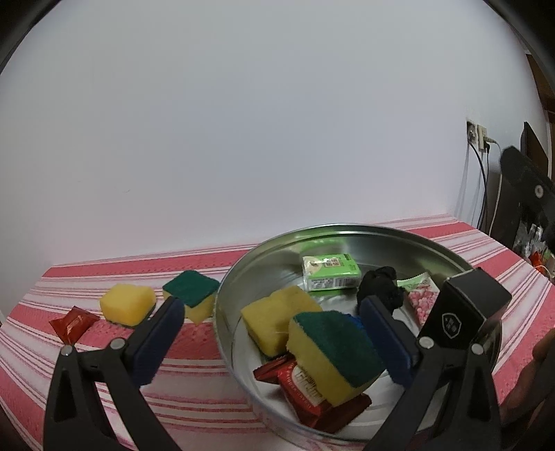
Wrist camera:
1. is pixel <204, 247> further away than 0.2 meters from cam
yep
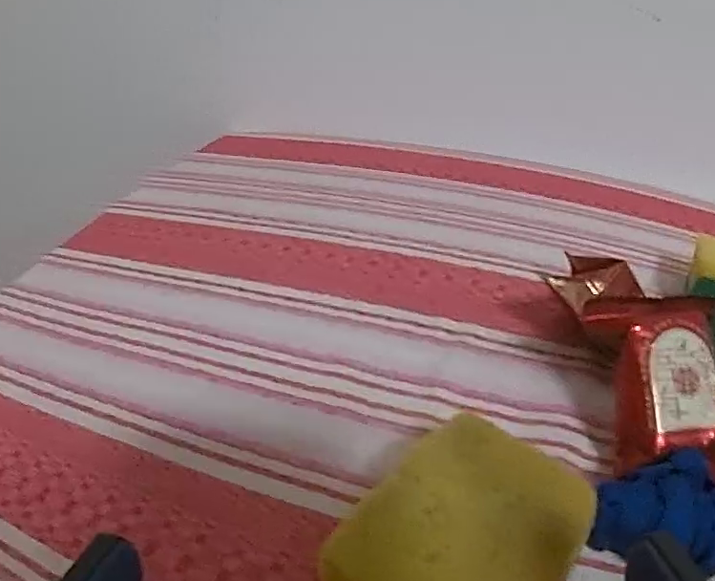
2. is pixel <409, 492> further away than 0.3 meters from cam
nope
